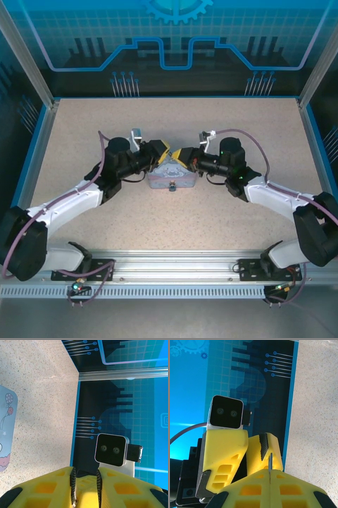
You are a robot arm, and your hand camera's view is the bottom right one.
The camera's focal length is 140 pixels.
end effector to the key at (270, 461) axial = 0.4 in
